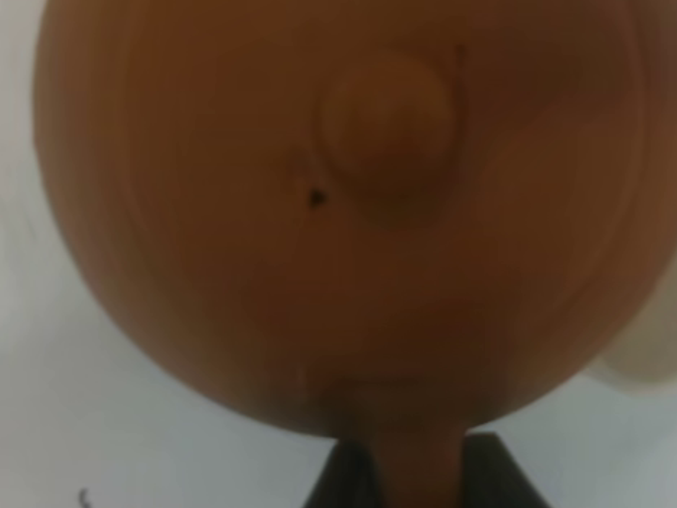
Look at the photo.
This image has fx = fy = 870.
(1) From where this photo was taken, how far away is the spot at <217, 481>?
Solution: about 20.6 cm
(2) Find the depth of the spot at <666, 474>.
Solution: about 27.7 cm
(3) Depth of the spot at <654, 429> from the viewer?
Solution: about 27.2 cm
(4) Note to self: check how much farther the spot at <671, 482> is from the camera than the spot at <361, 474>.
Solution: about 17.6 cm
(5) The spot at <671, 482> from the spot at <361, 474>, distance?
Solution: about 21.0 cm
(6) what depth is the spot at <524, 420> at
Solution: about 24.6 cm
